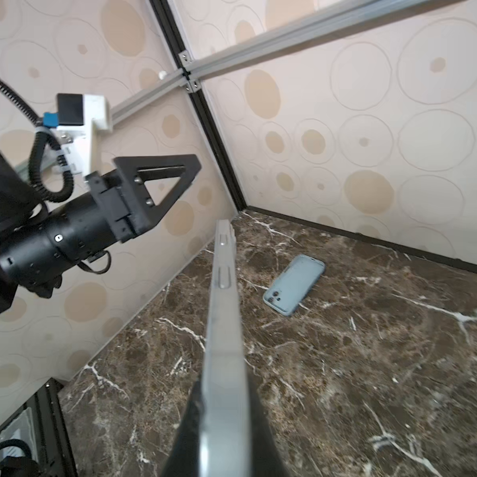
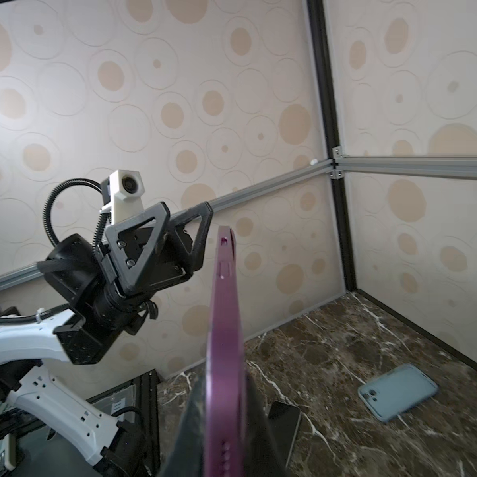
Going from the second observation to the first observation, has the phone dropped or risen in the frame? risen
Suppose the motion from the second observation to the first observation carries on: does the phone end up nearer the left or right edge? left
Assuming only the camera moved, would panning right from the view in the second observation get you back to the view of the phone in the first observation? yes
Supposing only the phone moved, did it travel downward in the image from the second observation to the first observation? no
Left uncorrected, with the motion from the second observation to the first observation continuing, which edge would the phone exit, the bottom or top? top
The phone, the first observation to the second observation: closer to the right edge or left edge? right edge
